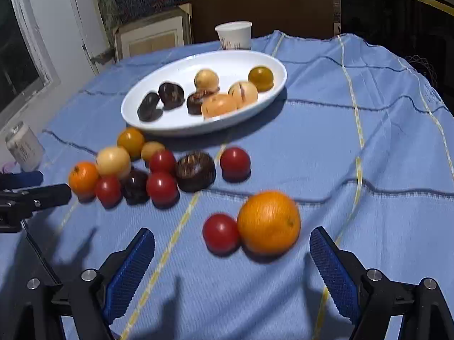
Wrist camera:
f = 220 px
the orange-yellow fruit at pixel x=268, y=220 observed depth: 14 cm
the red tomato at pixel x=220, y=232 observed depth: 15 cm
the yellow fruit at pixel x=113, y=160 observed depth: 21 cm
the blue cloth at pixel x=232, y=323 observed depth: 12 cm
the orange-yellow fruit at pixel x=268, y=220 - width: 4 cm
